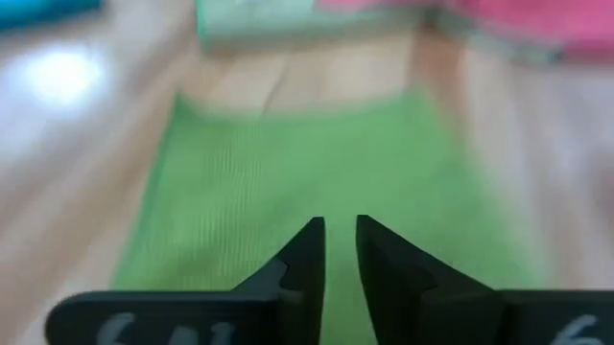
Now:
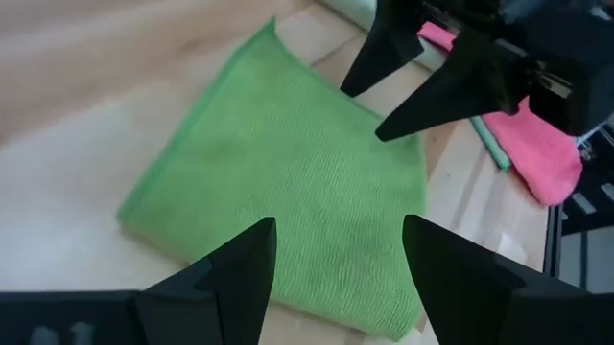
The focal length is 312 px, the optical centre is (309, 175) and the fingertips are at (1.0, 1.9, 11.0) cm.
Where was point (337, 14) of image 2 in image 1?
[259, 57]
